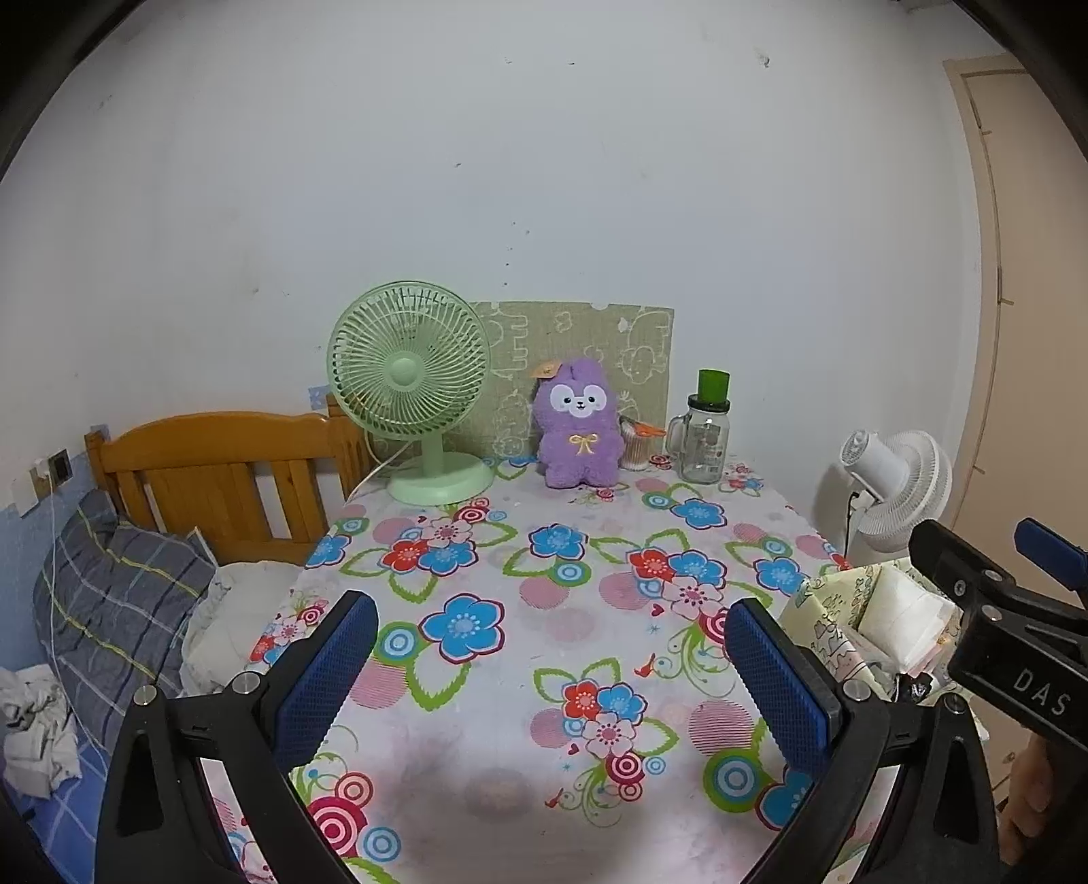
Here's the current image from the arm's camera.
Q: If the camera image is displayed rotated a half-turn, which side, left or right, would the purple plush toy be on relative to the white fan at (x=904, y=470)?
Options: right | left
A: right
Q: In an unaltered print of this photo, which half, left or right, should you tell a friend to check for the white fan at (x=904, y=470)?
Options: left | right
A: right
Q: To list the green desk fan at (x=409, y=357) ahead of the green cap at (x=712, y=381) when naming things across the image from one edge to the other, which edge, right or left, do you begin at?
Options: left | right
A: left
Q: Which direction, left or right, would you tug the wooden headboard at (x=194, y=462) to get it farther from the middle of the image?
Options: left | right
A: left
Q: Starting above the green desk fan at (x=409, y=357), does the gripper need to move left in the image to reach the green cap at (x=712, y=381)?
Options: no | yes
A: no
